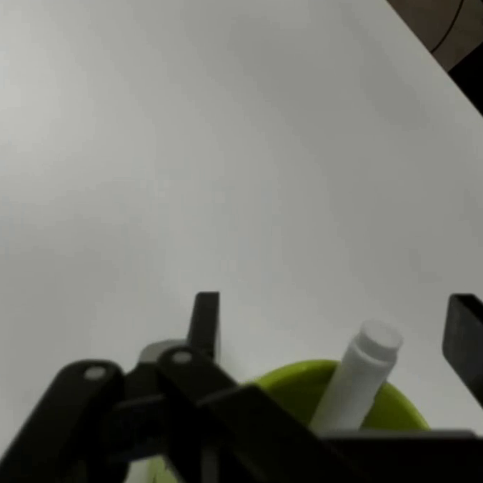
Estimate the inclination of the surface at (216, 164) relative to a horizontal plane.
0°
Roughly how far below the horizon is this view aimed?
61°
